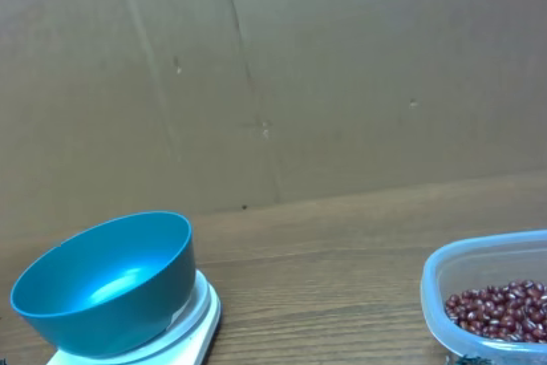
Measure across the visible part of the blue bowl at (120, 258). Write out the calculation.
Real size: about 13.7 cm
Edges: (33, 327), (191, 248)
Size in pixels = sqrt((191 - 33)^2 + (327 - 248)^2) = 177 px
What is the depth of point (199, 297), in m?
0.402
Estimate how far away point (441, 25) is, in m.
0.479
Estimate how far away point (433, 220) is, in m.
0.488
